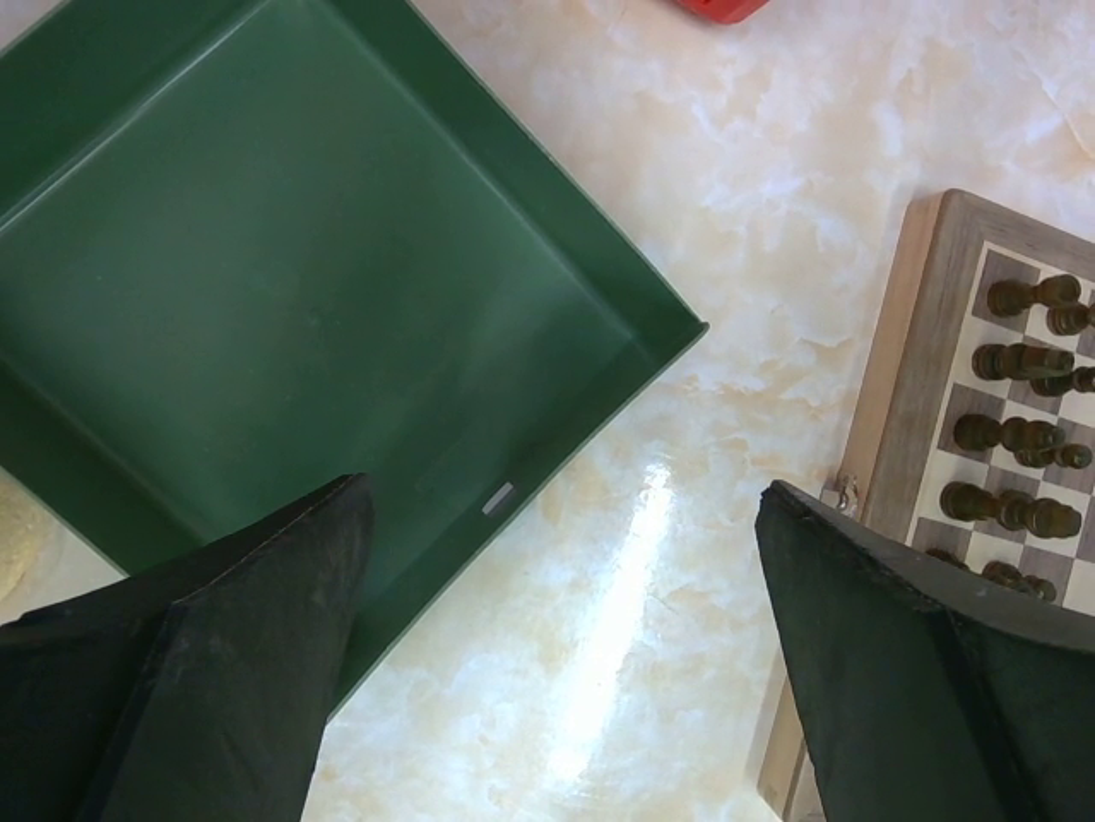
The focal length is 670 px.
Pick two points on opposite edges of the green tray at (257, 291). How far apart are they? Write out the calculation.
Physical size ≈ 18.1 cm
Opposite edges: (48, 504), (469, 71)
Size in pixels = sqrt((469 - 48)^2 + (504 - 71)^2) = 604 px
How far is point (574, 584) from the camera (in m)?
0.285
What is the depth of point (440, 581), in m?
0.214
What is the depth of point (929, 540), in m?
0.294
